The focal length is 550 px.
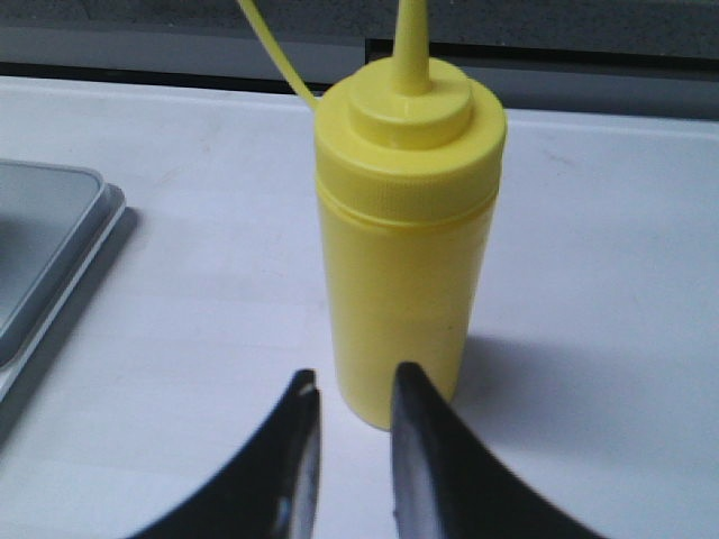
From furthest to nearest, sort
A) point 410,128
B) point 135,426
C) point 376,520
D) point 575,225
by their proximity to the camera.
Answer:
point 575,225
point 135,426
point 376,520
point 410,128

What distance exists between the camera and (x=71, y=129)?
450 millimetres

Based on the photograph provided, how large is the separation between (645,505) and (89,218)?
1.084ft

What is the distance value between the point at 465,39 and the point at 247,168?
192 millimetres

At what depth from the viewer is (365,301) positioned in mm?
198

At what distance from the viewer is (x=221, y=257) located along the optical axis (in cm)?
35.6

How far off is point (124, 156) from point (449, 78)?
1.085 feet

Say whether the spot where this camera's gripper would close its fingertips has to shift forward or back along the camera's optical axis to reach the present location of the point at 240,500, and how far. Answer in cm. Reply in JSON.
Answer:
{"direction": "back", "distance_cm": 4.9}

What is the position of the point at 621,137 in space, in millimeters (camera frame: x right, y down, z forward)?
(209, -94, 439)

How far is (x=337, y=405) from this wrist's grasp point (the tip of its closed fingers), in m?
0.176

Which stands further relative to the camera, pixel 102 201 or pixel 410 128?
pixel 102 201

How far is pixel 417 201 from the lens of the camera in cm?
16.0

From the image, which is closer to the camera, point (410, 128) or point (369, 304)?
point (410, 128)

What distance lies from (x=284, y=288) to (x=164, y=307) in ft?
0.234

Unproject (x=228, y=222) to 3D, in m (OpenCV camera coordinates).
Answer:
(-0.087, -0.023, 0.377)

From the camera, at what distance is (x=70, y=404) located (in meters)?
0.286

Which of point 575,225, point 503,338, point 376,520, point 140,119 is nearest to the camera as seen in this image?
point 376,520

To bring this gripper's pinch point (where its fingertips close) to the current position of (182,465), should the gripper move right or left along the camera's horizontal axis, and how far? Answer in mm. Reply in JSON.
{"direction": "left", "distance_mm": 86}

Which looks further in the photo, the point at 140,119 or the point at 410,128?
the point at 140,119

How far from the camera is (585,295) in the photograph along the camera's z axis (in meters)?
0.333

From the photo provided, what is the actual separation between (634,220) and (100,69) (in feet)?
1.503

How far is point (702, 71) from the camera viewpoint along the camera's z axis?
16.87 inches

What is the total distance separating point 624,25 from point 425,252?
0.323 meters

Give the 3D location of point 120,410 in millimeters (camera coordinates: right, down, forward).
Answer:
(-120, 79, 285)

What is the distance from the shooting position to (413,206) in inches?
6.33

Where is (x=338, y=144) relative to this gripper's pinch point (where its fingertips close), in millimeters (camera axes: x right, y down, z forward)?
(-8, -65, 46)

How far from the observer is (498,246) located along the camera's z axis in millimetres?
361
